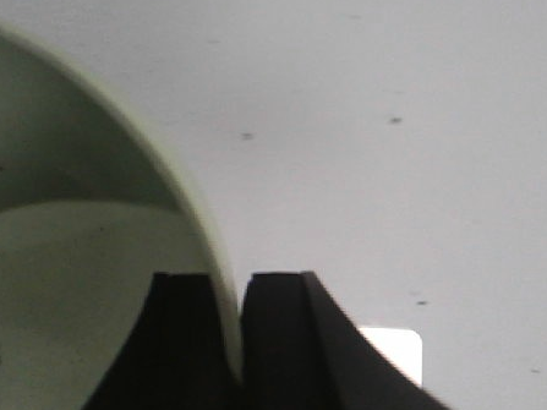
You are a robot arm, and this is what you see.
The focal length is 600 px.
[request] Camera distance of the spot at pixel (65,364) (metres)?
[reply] 0.158 m
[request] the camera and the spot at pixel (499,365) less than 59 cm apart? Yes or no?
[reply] yes
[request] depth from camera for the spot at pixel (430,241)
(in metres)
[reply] 0.276 m
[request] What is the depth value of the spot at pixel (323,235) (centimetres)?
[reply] 27.3 cm
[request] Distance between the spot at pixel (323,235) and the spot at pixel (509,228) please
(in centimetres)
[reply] 8.1 cm
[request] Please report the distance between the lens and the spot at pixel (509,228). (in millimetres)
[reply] 278 mm
